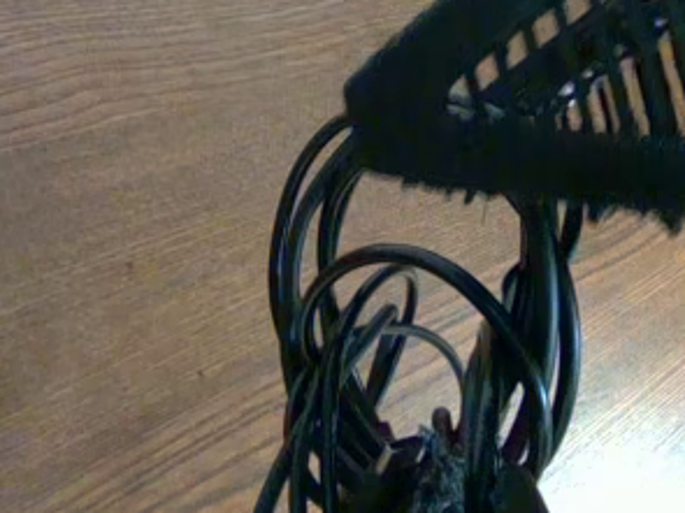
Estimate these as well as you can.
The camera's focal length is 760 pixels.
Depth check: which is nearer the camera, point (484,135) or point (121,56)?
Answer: Point (484,135) is closer to the camera.
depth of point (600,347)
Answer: It's 40.2 centimeters away.
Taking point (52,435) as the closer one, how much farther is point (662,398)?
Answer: 10.9 centimeters behind.
